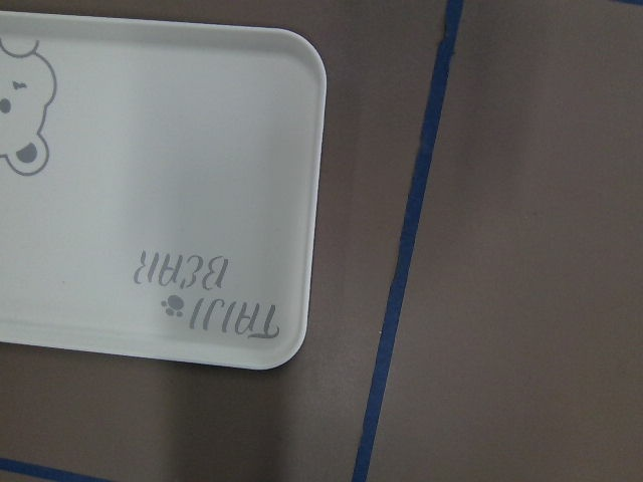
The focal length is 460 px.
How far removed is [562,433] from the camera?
32.5cm

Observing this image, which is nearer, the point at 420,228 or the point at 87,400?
the point at 420,228

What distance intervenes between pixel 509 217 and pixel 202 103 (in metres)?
0.217

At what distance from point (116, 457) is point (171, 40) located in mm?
300

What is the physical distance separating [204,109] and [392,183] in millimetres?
133

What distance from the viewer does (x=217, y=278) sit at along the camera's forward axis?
1.057ft

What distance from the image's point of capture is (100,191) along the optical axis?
0.319 metres

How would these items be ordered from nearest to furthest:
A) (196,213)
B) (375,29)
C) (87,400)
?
(375,29) → (196,213) → (87,400)

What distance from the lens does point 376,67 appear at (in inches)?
11.78

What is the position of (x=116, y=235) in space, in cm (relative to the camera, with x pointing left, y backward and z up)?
(14.3, -32.2, 0.3)

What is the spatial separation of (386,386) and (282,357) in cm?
7.6

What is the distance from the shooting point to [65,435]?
1.130 feet

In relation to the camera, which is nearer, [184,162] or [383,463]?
[184,162]

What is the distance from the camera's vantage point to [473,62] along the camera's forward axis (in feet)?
0.972

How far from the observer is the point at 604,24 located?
0.951ft

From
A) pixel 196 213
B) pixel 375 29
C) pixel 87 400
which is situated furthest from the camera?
pixel 87 400

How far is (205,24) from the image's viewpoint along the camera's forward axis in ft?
0.974

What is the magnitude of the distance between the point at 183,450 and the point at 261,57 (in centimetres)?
28.3

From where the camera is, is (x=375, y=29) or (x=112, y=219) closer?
(x=375, y=29)

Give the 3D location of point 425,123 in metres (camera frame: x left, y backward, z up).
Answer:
(-0.067, -0.302, 0.076)

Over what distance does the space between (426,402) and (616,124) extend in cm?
22.3

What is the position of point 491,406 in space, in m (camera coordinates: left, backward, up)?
(-0.118, -0.325, -0.117)

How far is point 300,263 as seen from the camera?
31.7cm
